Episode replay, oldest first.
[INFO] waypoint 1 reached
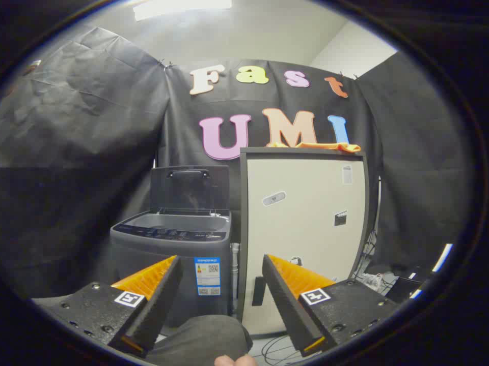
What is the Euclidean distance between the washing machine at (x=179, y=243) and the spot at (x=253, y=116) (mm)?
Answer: roughly 847mm
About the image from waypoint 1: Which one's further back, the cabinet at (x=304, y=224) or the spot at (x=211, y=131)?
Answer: the spot at (x=211, y=131)
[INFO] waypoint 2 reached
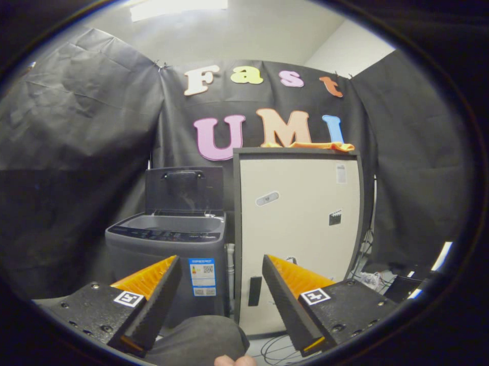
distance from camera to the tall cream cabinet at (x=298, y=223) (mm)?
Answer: roughly 372mm
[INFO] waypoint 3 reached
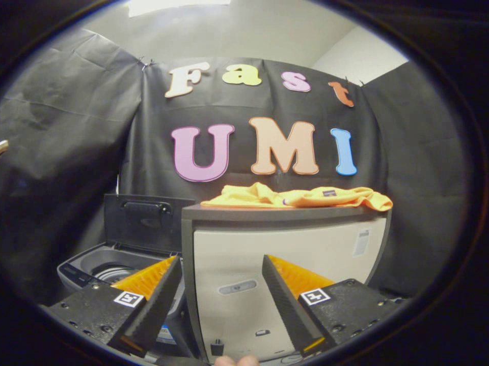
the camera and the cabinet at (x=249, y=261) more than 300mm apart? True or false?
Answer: false
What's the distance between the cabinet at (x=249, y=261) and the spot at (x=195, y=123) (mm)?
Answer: roughly 724mm
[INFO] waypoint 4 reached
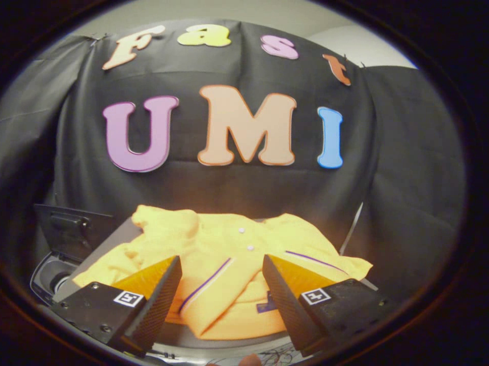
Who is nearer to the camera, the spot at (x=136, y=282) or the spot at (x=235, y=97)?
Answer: the spot at (x=136, y=282)
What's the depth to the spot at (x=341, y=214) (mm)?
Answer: roughly 683mm
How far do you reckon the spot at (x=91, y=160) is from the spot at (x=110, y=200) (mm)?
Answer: roughly 202mm
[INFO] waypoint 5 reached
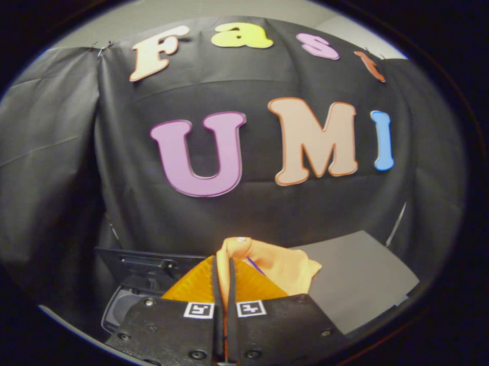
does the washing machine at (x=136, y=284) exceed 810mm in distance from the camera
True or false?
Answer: false
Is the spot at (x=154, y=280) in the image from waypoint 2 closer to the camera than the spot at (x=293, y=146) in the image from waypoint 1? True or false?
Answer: true
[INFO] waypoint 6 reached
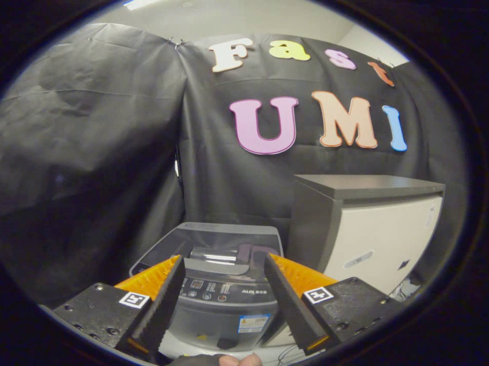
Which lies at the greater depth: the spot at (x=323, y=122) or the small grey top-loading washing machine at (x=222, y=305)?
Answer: the spot at (x=323, y=122)
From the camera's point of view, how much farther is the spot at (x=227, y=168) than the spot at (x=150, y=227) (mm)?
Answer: roughly 174mm
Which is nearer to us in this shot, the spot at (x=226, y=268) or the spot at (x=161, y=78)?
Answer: the spot at (x=226, y=268)
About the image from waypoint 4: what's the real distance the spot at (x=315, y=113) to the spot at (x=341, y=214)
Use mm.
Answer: roughly 520mm
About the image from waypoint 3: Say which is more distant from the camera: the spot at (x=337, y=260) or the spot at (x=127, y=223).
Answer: the spot at (x=127, y=223)
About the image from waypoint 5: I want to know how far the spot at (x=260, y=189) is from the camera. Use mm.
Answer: roughly 530mm
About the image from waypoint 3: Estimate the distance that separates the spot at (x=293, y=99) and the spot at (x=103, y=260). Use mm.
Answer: roughly 1178mm
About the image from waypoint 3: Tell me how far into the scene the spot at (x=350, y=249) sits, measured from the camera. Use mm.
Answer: roughly 202mm
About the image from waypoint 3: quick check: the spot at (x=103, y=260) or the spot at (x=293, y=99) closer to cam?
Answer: the spot at (x=103, y=260)
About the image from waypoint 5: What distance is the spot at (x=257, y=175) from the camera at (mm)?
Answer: roughly 514mm
